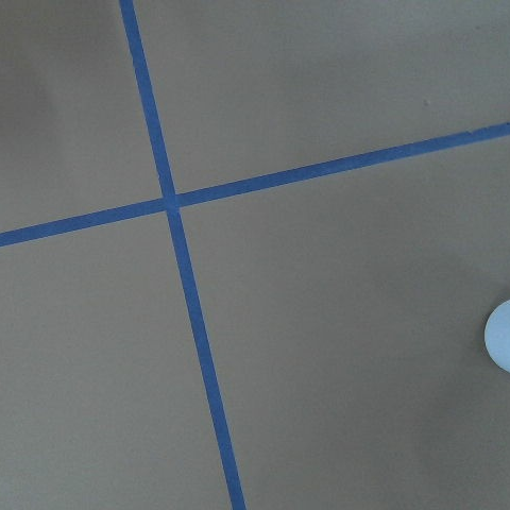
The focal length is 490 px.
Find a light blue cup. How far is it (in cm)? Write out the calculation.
Location: (508, 337)
Edges: (503, 302), (503, 369)
Size in pixels = 369 - 302 = 67 px
Actual size ~ 5.0 cm
Distance = focal length * actual size / size in pixels = 490 * 5.0 / 67 = 36.6 cm
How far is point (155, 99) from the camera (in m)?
0.368
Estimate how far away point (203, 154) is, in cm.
36.9
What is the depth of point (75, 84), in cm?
36.6
